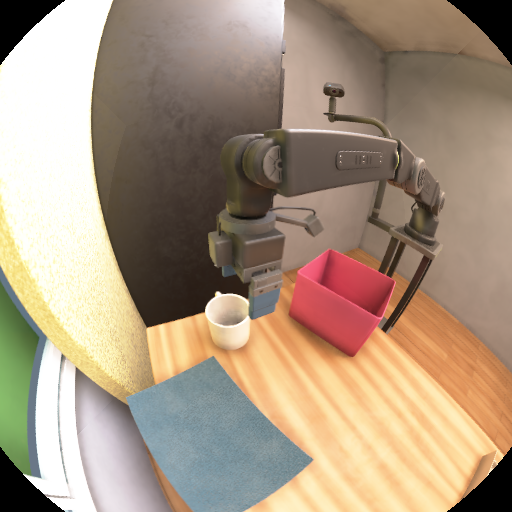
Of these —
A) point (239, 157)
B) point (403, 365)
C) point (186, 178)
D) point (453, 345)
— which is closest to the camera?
point (239, 157)

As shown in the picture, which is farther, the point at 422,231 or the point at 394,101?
the point at 394,101

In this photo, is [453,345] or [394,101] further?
[394,101]

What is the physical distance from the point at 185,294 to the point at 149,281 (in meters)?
0.21

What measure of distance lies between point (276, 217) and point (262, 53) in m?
0.88

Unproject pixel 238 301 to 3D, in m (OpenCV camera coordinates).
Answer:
(-0.038, 0.098, 0.404)

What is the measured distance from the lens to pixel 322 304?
1.220 feet

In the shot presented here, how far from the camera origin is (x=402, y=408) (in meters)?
0.23

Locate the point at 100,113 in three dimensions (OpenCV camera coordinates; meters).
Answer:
(-0.554, -0.507, 0.386)

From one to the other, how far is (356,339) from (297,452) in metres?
0.24

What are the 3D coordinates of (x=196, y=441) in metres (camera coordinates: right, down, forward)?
(-0.092, 0.285, 0.187)

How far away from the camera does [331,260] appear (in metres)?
0.50

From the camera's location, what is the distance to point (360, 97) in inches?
47.23

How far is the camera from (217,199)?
801 mm

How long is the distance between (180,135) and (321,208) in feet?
4.56

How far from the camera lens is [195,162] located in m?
0.67

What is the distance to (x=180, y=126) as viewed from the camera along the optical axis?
1.869 ft

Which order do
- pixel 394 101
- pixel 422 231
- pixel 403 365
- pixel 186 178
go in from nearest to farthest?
pixel 403 365
pixel 422 231
pixel 186 178
pixel 394 101

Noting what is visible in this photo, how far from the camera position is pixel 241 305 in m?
0.41

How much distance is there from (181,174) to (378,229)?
7.357ft

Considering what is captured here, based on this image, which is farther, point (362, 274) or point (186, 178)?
point (186, 178)

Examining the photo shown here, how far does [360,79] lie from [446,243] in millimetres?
1817

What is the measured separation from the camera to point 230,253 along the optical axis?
9.09 inches
